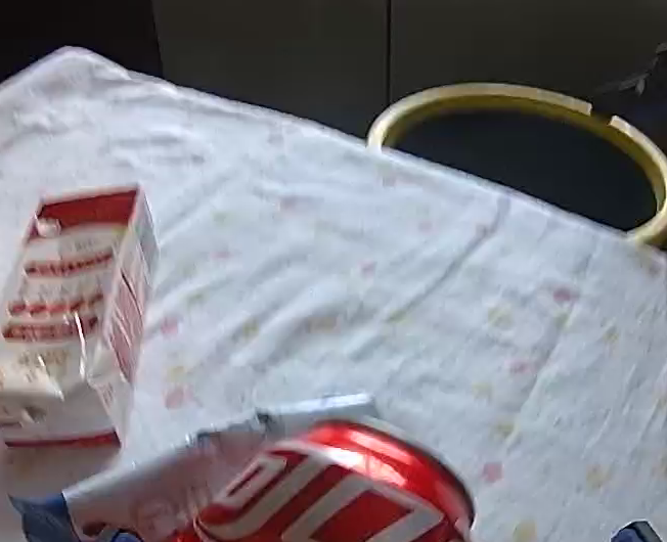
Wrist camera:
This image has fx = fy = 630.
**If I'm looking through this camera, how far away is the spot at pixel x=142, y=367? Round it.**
Roughly 25 centimetres

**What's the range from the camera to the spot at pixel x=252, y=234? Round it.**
Roughly 31 centimetres

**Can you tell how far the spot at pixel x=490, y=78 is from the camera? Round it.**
Roughly 83 centimetres

